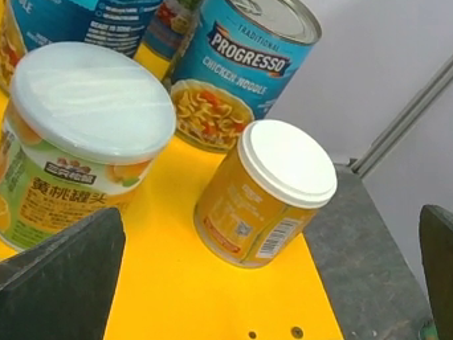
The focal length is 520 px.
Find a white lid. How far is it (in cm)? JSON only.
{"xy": [85, 95], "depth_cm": 23.1}
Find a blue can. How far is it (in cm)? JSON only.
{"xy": [256, 33], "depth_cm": 33.2}
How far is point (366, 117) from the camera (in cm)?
110.9
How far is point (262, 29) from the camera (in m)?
0.330
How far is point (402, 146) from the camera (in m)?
1.161
